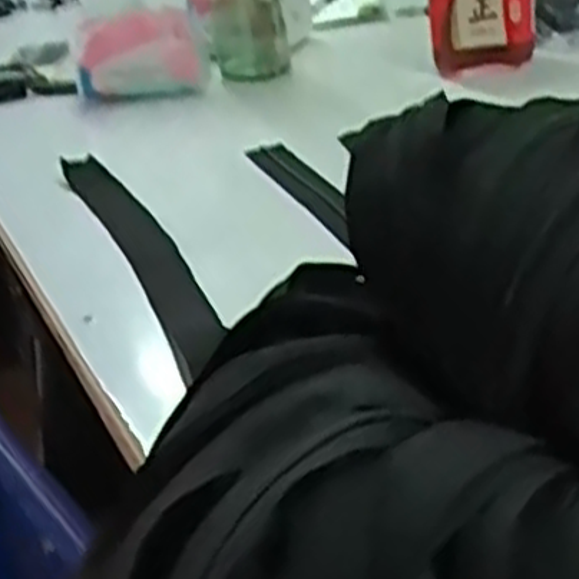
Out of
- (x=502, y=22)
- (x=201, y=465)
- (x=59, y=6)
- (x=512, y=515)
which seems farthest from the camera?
(x=59, y=6)

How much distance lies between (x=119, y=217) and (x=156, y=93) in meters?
0.259

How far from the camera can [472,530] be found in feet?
0.786

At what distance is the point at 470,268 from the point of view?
0.304 metres

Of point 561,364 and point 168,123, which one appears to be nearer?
point 561,364

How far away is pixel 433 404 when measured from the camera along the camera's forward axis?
0.980ft

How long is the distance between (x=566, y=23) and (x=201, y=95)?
14.40 inches

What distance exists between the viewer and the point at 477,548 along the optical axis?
0.237 m

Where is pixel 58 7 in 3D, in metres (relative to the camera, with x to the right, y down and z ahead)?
(-0.347, -0.423, 1.562)

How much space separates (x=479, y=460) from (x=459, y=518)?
0.019 meters

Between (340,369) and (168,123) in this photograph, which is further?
(168,123)

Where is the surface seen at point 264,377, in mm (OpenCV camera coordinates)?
(-8, 28, 321)

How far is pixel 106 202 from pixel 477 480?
1.891 feet

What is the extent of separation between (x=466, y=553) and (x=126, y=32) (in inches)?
31.85

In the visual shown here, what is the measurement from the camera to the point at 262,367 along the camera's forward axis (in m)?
0.325

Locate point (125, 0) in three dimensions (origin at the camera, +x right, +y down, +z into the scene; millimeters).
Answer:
(-153, -271, 972)

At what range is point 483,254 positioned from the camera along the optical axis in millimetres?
300

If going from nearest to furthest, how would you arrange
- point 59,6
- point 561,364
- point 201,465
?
point 561,364
point 201,465
point 59,6

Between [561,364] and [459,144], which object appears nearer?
[561,364]

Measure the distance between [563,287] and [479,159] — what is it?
0.065 metres

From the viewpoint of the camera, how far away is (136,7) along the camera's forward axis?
3.156ft

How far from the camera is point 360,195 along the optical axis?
32.9 centimetres

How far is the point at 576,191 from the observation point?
0.287 m
